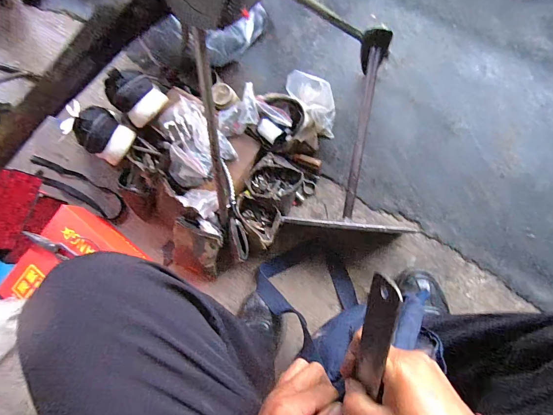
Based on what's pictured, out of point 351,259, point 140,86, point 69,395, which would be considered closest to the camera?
point 69,395

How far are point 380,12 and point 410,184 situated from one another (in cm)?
38.9

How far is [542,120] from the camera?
62.2cm

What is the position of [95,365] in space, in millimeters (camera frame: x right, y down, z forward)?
(-159, 139, 289)

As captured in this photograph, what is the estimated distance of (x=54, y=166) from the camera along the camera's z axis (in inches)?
31.64

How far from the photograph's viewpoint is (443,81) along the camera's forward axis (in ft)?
2.211

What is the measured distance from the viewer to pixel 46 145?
824mm

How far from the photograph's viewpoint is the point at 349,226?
59.7 centimetres

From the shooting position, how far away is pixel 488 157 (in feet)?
2.098

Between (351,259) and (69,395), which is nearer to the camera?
(69,395)

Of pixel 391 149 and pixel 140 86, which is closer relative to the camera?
pixel 140 86

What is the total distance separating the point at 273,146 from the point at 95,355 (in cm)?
46.5

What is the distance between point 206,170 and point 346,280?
14.07 inches

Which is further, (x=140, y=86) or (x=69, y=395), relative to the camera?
(x=140, y=86)

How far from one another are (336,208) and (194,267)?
0.317 meters

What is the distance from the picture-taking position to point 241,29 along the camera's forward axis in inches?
25.92

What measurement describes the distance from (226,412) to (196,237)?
0.362 m

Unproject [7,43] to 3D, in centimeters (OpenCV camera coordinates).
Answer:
(-69.1, -42.2, 88.6)

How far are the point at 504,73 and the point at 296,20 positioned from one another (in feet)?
1.476

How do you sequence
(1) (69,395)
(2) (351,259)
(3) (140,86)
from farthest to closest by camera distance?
(2) (351,259)
(3) (140,86)
(1) (69,395)

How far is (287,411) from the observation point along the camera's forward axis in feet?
0.898

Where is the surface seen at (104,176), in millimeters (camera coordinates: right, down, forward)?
(-375, -67, 733)

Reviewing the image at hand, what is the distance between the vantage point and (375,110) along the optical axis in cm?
69.5
